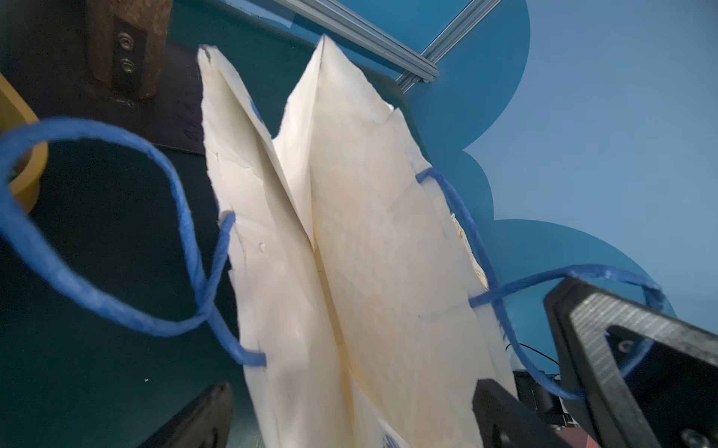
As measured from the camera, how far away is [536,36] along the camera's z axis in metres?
0.52

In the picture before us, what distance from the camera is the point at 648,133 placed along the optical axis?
44.7 centimetres

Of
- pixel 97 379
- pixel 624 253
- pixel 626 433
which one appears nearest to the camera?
pixel 626 433

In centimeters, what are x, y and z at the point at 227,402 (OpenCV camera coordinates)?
(-4.7, 5.6, 9.2)

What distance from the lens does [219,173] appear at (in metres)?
0.14

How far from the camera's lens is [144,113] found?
24.8 centimetres

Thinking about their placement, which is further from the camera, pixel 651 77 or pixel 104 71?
pixel 651 77

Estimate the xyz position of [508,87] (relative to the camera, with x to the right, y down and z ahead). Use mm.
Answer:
(349, -319, 569)

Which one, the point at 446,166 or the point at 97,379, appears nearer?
the point at 97,379

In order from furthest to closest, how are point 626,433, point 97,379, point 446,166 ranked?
point 446,166 > point 97,379 > point 626,433

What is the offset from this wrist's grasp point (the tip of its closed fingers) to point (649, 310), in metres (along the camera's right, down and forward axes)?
(0.120, -0.023, 0.007)

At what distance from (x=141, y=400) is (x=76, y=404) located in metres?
0.04

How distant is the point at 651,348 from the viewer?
0.10 m

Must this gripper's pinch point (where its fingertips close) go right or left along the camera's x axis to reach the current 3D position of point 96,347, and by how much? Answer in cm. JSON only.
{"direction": "left", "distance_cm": 19.2}

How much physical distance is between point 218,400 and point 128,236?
8.02 inches

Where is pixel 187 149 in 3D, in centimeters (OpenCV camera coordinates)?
(-17.7, -8.8, 26.7)

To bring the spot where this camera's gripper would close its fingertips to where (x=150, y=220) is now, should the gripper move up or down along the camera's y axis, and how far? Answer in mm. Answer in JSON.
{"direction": "up", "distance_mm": 66}

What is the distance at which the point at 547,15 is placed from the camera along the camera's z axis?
505 millimetres

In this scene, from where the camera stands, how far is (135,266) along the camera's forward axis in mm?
214

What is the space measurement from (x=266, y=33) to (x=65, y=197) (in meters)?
0.35

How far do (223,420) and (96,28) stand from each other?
27.0 cm

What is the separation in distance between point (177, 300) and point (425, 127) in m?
0.69

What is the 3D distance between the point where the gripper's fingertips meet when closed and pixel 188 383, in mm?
198

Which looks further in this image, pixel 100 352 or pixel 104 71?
pixel 104 71

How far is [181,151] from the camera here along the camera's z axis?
26.4cm

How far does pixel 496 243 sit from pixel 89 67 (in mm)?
743

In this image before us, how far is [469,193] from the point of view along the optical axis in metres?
0.66
